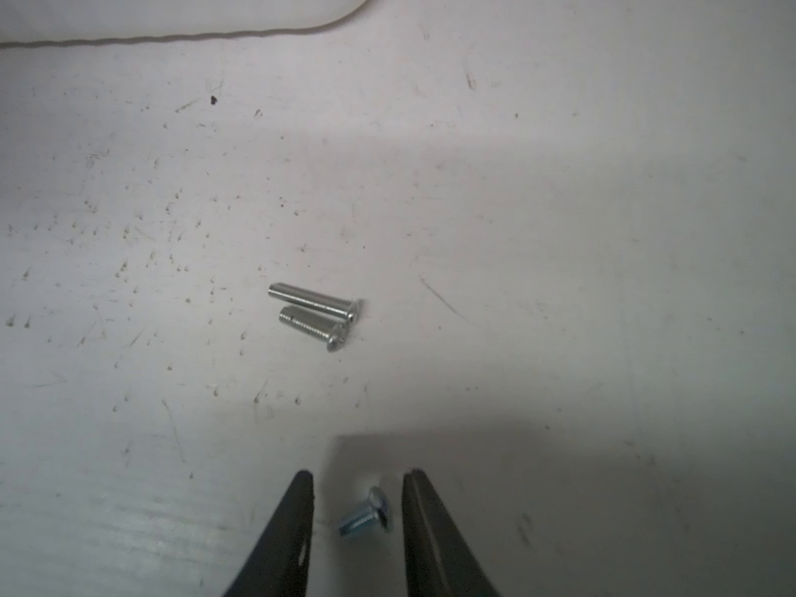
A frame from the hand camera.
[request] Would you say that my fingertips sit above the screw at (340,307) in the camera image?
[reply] No
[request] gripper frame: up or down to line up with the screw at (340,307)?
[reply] Up
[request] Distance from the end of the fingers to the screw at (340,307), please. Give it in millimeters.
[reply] Around 51 mm
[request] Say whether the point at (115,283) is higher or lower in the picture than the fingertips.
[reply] Higher
